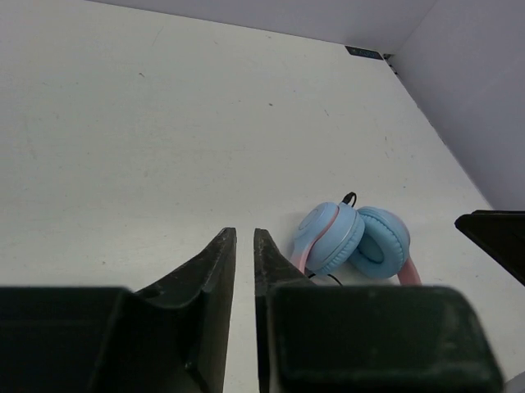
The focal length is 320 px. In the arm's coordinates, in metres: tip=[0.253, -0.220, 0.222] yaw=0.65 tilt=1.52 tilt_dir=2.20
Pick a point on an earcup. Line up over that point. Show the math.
Earcup: pixel (380, 255)
Spot straight below the gripper: (171, 336)
Gap right in the image ≈ 0.219 m
Gap up in the image ≈ 0.098 m
Image right, in the arm's axes = (cos(yaw), sin(yaw)) = (cos(0.65), sin(0.65)) = (0.796, 0.605)
Image up, in the arm's axes = (-sin(yaw), cos(yaw)) = (-0.605, 0.796)
Move = gap right × image right + gap up × image up = 0.219 × (0.796, 0.605) + 0.098 × (-0.605, 0.796) = (0.115, 0.211) m
New position = tip + move = (0.253, -0.220) + (0.115, 0.211) = (0.368, -0.009) m
Distance to move = √(0.115² + 0.211²) = 0.240 m
Lined up already (within 0.02 m)? 0.240 ≥ 0.02, so no
